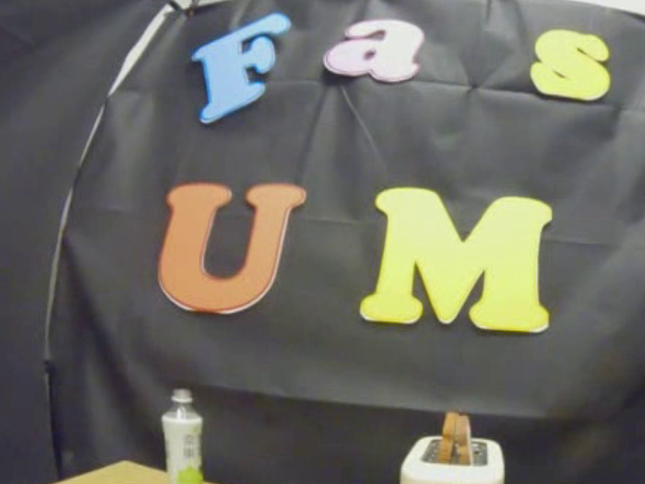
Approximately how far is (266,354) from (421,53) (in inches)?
30.80

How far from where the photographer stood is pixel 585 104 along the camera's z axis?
853 millimetres

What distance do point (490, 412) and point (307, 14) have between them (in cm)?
114.6

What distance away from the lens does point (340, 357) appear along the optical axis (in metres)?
0.796

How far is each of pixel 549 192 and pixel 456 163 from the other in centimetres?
18.7

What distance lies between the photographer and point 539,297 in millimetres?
745

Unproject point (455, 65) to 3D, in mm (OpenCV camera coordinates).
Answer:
(248, -453, 953)

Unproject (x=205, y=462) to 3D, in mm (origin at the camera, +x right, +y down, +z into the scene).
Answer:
(-254, 444, 796)

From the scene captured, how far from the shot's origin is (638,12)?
37.81 inches

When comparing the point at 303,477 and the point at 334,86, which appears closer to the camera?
the point at 303,477

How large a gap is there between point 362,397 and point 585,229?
527 mm

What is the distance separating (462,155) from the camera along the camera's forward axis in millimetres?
877

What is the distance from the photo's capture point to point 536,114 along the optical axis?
86.5cm

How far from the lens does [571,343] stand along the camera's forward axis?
693mm

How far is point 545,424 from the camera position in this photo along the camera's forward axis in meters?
0.656

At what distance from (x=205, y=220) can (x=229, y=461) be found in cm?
52.5

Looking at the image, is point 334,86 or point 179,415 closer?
point 179,415

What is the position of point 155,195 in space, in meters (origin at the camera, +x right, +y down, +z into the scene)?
(-0.377, -0.131, 1.004)

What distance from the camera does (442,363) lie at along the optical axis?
0.749 metres

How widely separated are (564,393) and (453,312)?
9.72 inches
